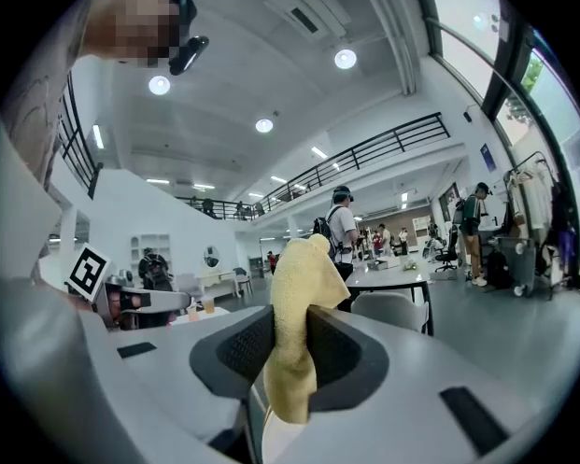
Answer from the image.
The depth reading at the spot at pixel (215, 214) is 16.4 feet.
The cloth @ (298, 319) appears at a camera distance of 0.3 feet.
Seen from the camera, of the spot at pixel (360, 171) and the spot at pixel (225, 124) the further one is the spot at pixel (225, 124).
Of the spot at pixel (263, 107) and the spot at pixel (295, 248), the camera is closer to the spot at pixel (295, 248).
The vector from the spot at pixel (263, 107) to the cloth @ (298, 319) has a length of 17.3 feet.
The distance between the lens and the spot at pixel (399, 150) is 8.7 feet.
